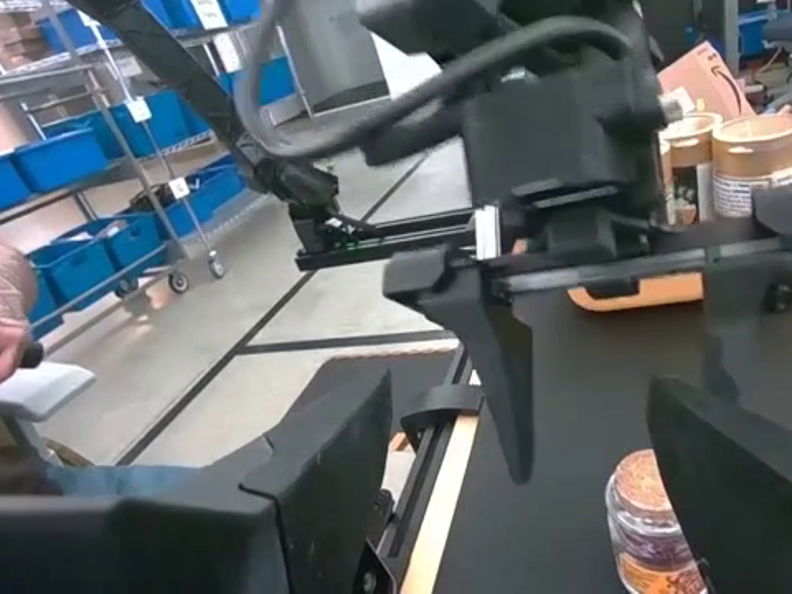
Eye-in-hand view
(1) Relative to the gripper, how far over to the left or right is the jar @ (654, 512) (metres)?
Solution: Right by 0.057 m.
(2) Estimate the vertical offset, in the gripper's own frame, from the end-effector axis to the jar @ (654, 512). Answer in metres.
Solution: Down by 0.089 m.
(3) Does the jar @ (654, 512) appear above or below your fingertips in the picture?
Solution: Below.
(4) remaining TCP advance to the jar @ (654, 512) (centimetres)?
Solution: About 6.2 cm.
